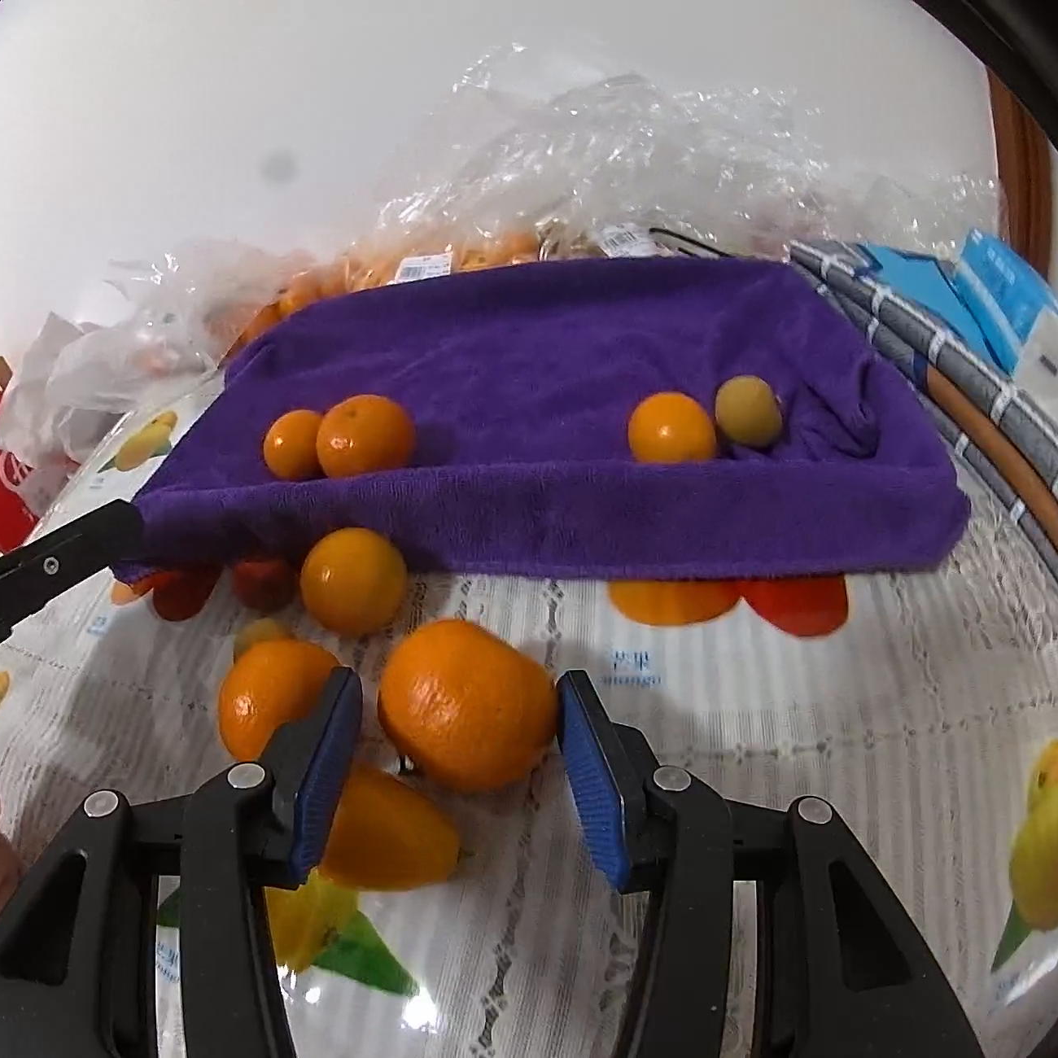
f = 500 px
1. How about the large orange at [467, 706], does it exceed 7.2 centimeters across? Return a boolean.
false
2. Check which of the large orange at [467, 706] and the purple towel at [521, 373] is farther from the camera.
The purple towel, by depth.
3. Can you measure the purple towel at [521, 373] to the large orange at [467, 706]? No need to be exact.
The distance is about 19 centimeters.
